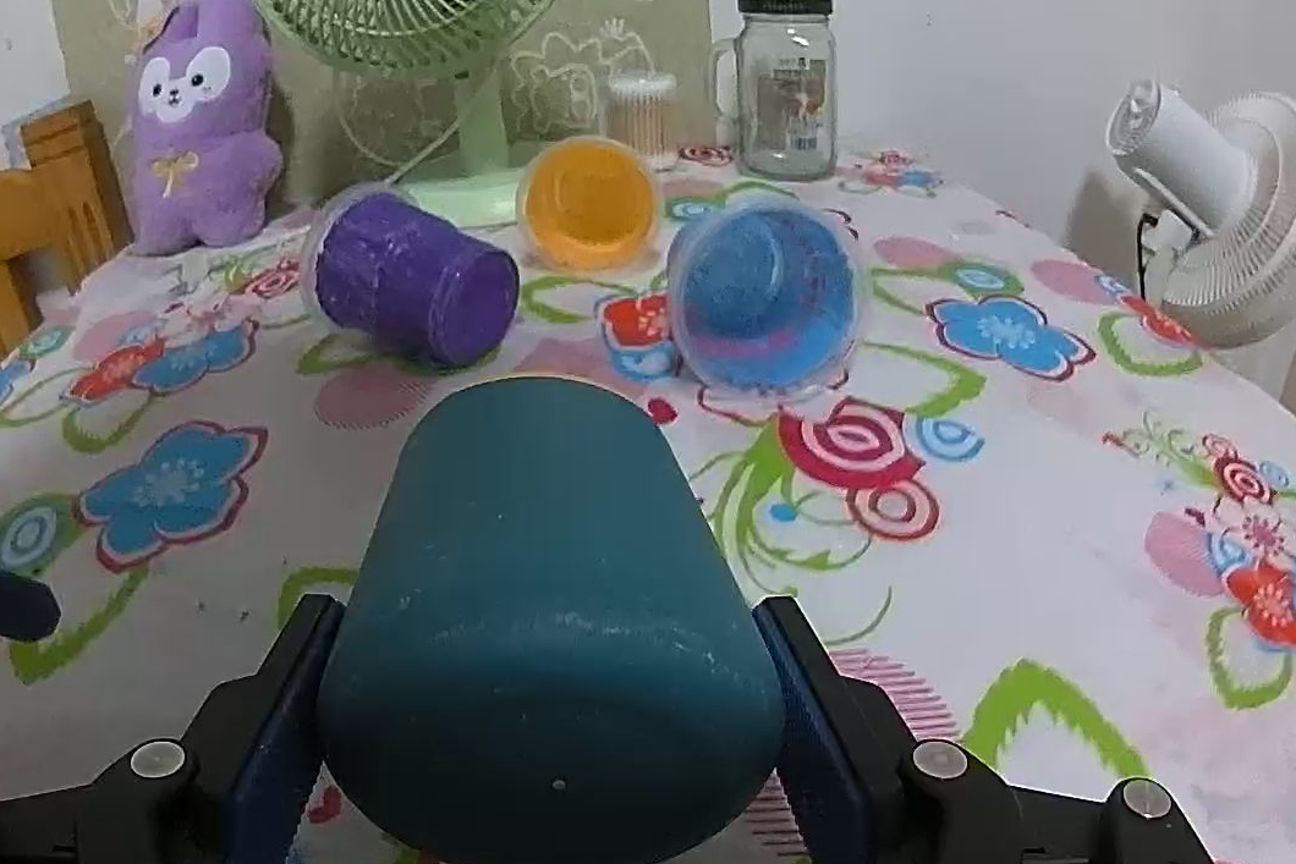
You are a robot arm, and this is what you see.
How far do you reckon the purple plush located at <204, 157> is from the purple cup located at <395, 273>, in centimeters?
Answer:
33.1
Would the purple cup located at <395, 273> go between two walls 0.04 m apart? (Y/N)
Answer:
N
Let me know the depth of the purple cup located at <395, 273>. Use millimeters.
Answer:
313
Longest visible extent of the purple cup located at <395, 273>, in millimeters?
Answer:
100
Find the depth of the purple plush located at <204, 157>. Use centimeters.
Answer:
52.6
